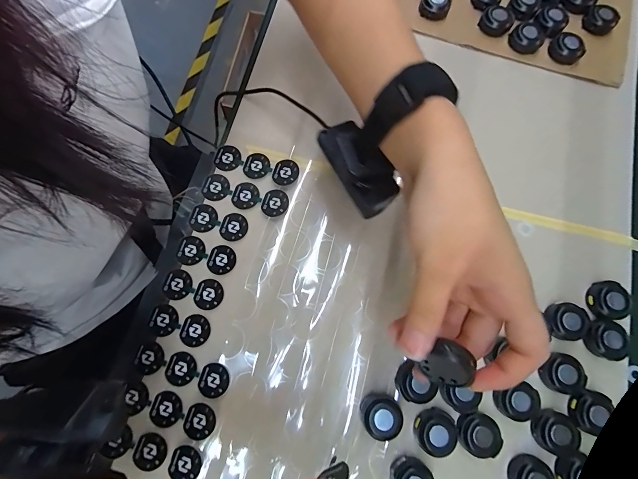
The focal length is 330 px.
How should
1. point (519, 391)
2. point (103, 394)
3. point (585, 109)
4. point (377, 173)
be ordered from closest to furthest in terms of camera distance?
1. point (103, 394)
2. point (377, 173)
3. point (519, 391)
4. point (585, 109)

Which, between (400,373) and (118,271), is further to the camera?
(118,271)

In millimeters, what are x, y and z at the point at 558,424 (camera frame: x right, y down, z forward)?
(176, 136, 241)

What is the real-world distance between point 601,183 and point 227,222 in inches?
13.39

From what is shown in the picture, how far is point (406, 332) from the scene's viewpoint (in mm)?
167

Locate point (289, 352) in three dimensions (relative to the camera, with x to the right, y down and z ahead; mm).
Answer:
(-23, 88, 254)

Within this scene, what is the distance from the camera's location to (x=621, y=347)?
0.832 ft

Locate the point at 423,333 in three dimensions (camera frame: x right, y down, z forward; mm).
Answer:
(53, 47, 164)

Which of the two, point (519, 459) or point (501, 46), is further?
point (501, 46)

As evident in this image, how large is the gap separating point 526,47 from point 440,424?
35.5 centimetres

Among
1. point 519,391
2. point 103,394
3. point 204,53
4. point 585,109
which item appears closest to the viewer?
point 103,394

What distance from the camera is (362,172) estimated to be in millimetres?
214

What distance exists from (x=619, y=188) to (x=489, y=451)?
0.256 m

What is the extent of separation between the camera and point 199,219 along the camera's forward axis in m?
0.277

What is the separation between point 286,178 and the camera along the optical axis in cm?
28.3

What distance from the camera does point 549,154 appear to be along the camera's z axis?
12.57 inches

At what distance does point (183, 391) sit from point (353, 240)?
17.6 cm

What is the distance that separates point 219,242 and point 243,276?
0.036 meters

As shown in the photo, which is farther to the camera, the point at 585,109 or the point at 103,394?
the point at 585,109

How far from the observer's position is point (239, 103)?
307 millimetres

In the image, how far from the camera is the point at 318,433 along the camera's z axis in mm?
242

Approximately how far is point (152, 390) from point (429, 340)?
206 millimetres

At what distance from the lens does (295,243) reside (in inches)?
10.83
